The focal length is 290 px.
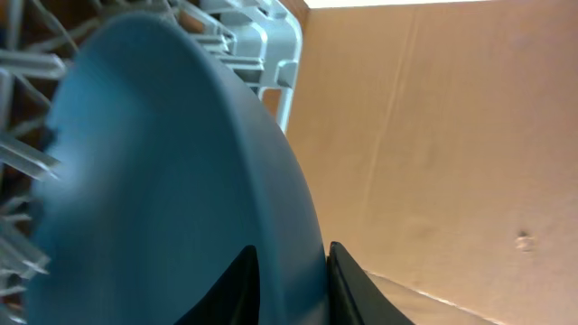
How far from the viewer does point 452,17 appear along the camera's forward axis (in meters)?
0.404

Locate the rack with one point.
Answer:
(270, 41)

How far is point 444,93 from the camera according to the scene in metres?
0.404

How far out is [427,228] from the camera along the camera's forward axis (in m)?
0.408

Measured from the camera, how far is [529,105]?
0.358 metres

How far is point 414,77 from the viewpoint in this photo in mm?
425

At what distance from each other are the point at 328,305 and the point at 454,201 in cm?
37.9

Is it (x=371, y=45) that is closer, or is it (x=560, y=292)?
(x=560, y=292)

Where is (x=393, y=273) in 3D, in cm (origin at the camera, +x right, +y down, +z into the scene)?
(15.7, 16.4, 42.8)

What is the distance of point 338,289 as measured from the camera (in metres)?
0.076

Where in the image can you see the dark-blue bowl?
[163, 181]

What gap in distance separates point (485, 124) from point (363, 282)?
39.9 centimetres

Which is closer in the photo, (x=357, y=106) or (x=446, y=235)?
(x=446, y=235)

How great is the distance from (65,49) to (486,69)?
45.7 cm

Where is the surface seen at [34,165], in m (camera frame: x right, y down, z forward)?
(-0.136, 0.003, 0.157)

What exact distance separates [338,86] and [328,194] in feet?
0.587

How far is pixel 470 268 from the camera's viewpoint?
38.1cm

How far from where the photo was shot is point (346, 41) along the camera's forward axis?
0.479m
